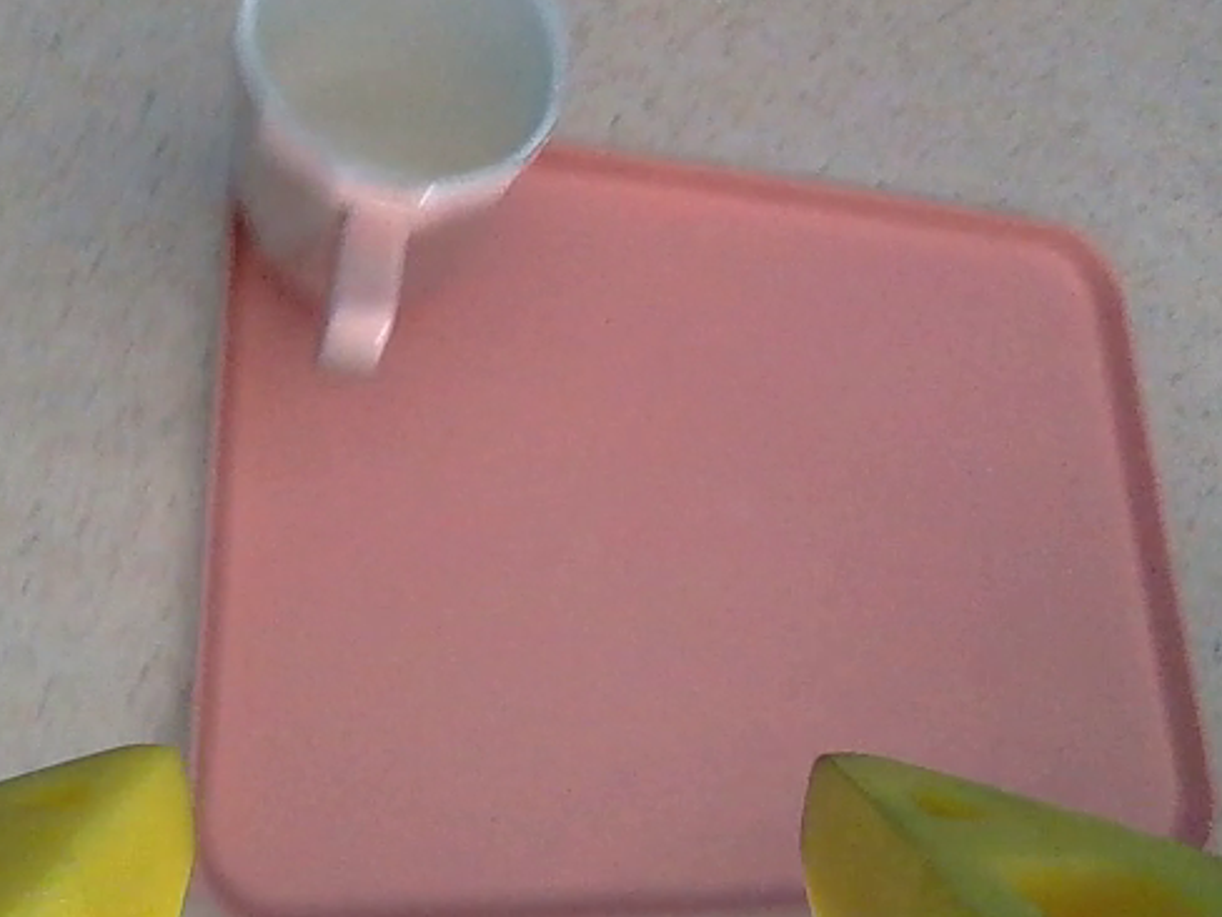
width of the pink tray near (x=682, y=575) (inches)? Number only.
10.6
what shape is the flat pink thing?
rectangle with rounded corners
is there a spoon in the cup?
no, no spoon in it
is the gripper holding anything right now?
No, the yellow fingers are open with nothing between them.
